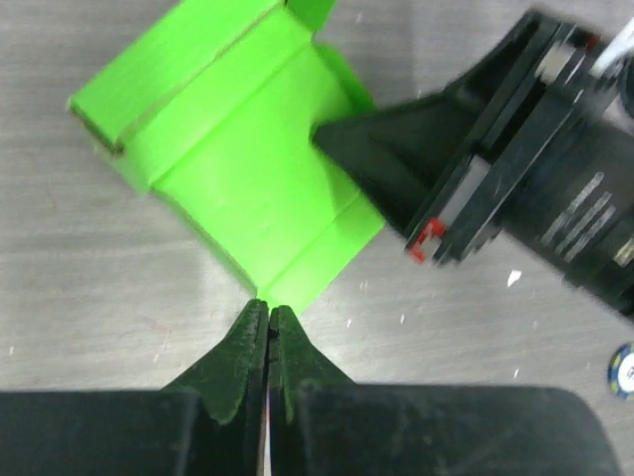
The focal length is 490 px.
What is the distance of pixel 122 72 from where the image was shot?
0.535 feet

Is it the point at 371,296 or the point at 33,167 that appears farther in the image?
the point at 371,296

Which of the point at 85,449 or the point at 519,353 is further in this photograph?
the point at 519,353

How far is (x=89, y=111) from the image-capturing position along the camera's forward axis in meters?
0.159

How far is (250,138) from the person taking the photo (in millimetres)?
255

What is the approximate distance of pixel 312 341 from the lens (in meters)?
0.274

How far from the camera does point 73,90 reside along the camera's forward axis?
0.223 m

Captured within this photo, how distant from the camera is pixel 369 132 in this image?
0.244m

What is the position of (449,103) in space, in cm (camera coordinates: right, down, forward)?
(5.4, -5.6, 21.1)

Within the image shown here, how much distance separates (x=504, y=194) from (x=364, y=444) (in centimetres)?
17.2

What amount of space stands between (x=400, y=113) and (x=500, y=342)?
17.3cm

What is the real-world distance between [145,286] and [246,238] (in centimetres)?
5.7

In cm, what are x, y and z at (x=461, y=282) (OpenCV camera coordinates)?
(8.7, 2.8, 30.8)

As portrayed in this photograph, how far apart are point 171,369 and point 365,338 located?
111 mm

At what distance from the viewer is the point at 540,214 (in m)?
0.192

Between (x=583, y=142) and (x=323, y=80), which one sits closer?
(x=583, y=142)

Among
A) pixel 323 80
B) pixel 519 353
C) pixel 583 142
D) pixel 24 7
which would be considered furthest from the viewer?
pixel 519 353

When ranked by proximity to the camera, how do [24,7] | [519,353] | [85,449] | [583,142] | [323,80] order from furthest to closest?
1. [519,353]
2. [323,80]
3. [24,7]
4. [583,142]
5. [85,449]

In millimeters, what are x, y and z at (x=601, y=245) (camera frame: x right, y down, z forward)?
(100, 3, 183)

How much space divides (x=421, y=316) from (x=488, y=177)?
130 mm

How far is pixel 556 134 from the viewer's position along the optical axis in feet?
0.600

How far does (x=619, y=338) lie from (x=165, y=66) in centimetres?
35.1

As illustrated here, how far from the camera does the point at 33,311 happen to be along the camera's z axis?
0.725 feet
